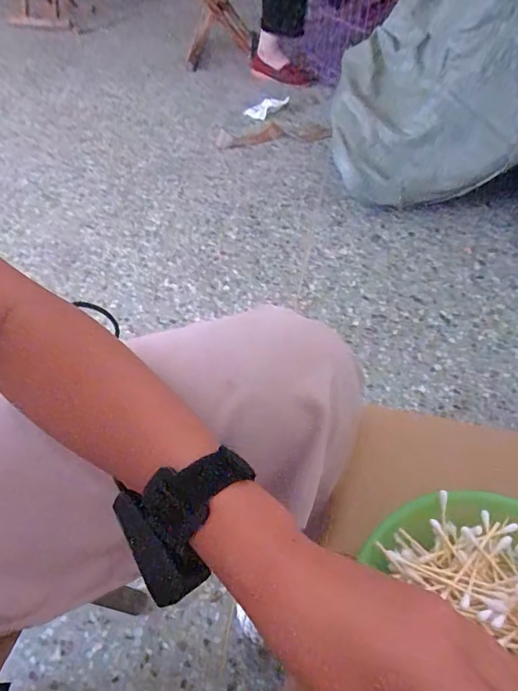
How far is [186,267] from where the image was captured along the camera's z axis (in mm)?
1261

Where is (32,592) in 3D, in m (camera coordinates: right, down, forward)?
(-0.190, 0.209, 0.355)

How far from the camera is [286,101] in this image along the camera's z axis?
5.872 ft

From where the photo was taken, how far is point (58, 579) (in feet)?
1.181

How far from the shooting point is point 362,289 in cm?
116.1

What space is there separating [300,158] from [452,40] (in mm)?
507

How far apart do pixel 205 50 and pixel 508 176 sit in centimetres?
145.0

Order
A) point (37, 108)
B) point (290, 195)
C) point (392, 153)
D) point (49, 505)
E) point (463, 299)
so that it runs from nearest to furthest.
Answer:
point (49, 505) < point (463, 299) < point (392, 153) < point (290, 195) < point (37, 108)

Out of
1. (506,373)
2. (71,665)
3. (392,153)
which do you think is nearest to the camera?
(71,665)

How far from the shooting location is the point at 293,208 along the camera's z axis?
4.695 ft

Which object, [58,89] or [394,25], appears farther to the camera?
[58,89]

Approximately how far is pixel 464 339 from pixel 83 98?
68.32 inches

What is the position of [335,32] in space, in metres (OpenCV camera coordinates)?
(0.267, -1.066, 1.825)

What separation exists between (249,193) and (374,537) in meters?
1.289

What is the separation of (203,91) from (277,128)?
0.515 metres

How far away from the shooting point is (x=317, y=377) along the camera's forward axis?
0.291 meters

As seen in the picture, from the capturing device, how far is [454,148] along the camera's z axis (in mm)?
1228

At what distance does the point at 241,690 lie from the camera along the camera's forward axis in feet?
1.929

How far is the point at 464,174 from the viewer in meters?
1.254

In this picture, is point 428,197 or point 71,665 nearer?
point 71,665

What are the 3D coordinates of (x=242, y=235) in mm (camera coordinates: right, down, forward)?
(-46, -283, 1336)

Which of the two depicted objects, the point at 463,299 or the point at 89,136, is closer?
the point at 463,299

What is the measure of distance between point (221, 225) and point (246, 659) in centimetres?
109.8
